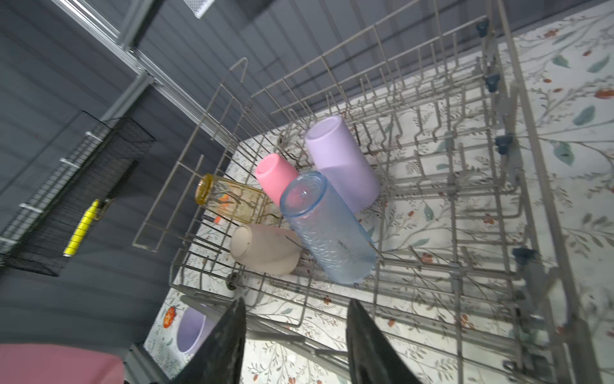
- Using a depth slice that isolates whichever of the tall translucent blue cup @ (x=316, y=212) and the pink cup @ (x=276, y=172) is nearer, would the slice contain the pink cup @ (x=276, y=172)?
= no
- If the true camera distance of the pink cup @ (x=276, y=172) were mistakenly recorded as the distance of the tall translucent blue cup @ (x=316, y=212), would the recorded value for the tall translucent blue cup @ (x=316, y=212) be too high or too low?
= too high
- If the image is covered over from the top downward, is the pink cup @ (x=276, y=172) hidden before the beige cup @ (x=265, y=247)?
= yes
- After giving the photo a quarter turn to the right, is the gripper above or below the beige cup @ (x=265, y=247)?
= below
